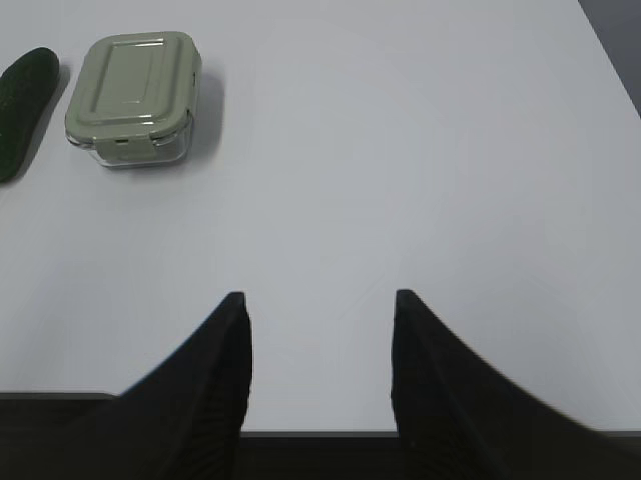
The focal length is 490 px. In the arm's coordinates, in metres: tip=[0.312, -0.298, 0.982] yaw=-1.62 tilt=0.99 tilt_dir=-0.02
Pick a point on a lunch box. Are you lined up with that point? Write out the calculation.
Lunch box: pixel (133, 95)
Where the gripper would land if lowered straight down: (328, 447)
Error right in the picture ≈ -0.157 m
Error up in the picture ≈ 0.272 m
Picture right, in the arm's axes = (cos(yaw), sin(yaw)) = (cos(-1.62), sin(-1.62)) = (-0.049, -0.999)
Picture up, in the arm's axes = (-sin(yaw), cos(yaw)) = (0.999, -0.049)
Move = error right · picture right + error up · picture up = -0.157 · (-0.049, -0.999) + 0.272 · (0.999, -0.049) = (0.279, 0.144) m
Target = tip + move = (0.312, -0.298) + (0.279, 0.144) = (0.591, -0.154) m
Distance to move = √(0.279² + 0.144²) = 0.314 m
Lined up (within 0.02 m)? 0.314 ≥ 0.02, so no
